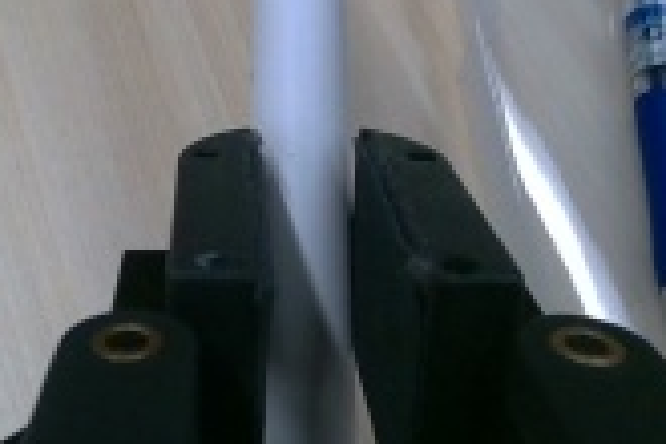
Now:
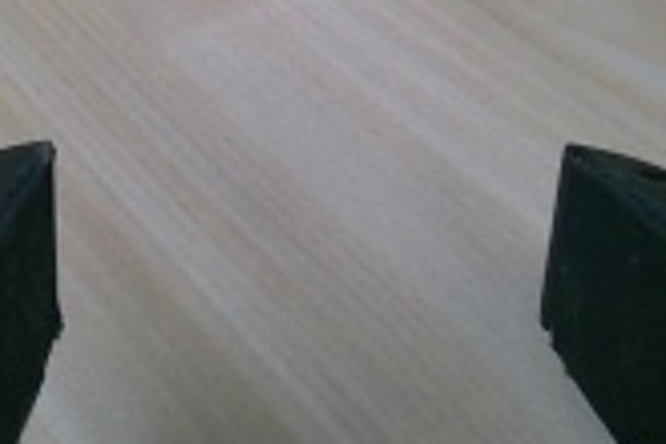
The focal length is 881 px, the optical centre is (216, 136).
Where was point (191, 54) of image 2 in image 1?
out of view
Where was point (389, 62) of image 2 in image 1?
out of view
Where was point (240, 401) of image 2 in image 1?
out of view
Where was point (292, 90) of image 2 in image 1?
out of view
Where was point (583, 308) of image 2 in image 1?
on the gripper
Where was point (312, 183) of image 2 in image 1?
out of view
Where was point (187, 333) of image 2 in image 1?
out of view
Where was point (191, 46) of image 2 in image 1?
out of view
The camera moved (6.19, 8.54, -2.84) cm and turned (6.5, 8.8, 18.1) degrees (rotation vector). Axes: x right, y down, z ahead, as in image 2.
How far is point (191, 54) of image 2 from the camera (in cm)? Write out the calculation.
Same point in image 1: out of view, so can't triangulate
Estimated depth ≈ 17.0 cm
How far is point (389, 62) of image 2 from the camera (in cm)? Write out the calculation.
Same point in image 1: out of view, so can't triangulate
Estimated depth ≈ 16.8 cm
